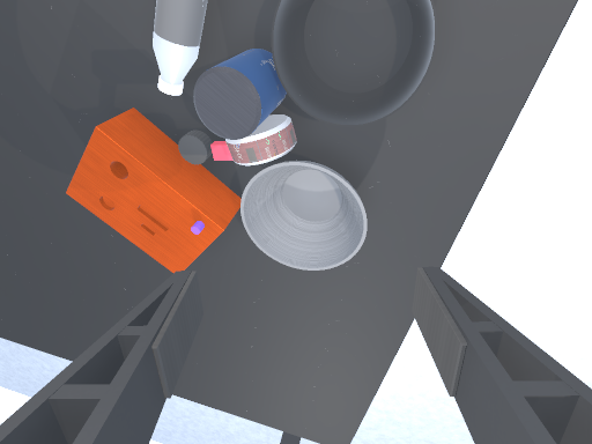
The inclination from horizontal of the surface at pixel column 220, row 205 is 90 degrees.
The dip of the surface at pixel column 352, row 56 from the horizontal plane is 0 degrees.
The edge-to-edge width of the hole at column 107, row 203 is 2.5 cm.
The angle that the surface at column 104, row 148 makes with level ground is 0 degrees.
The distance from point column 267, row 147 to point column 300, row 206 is 14.5 cm.
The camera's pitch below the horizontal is 52 degrees.
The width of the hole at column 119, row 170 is 2.7 cm.
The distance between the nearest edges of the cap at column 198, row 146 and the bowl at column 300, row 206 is 8.7 cm.
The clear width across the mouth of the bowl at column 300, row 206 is 16.2 cm.
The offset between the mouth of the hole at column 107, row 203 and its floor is 0.7 cm.
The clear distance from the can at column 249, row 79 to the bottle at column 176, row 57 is 3.9 cm.
